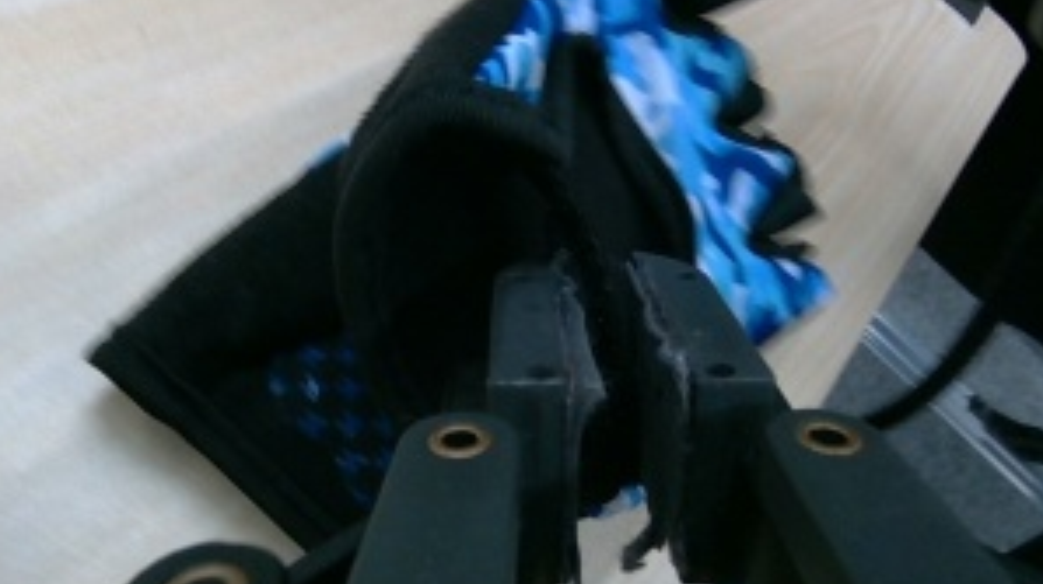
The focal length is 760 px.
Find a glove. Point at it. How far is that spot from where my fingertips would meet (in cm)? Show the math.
Where the fingertips would meet: pixel (600, 316), depth ~ 11.4 cm
Glove: pixel (547, 148), depth ~ 9.2 cm
Ahead = object depth - fingertip depth = 9.2 - 11.4 = -2.2 cm
Right of the fingertips ~ -0.8 cm
Down from the fingertips ~ -2.2 cm
Distance = sqrt(ahead**2 + right**2 + down**2) = sqrt((-2.2)**2 + (-0.8)**2 + (-2.2)**2) = 3.2 cm
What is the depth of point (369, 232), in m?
0.092
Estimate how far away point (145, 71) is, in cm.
16.9
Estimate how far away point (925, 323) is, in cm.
122.2
